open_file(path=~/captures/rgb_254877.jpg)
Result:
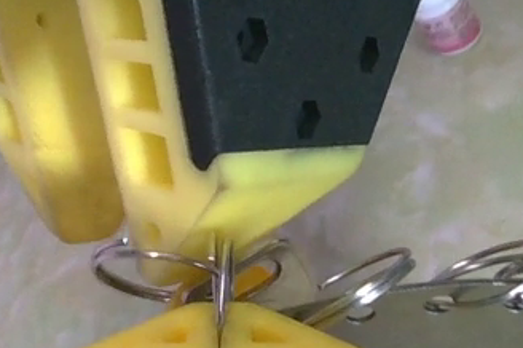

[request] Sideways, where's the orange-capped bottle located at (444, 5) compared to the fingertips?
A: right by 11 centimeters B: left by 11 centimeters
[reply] A
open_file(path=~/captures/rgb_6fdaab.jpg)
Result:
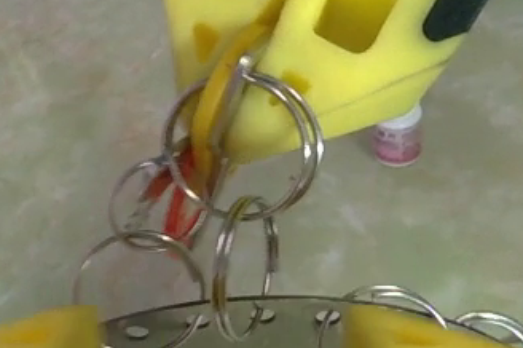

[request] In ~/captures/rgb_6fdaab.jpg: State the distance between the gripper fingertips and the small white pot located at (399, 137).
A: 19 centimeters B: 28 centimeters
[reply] B
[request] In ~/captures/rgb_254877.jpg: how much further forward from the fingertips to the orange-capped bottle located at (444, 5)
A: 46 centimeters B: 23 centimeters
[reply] B
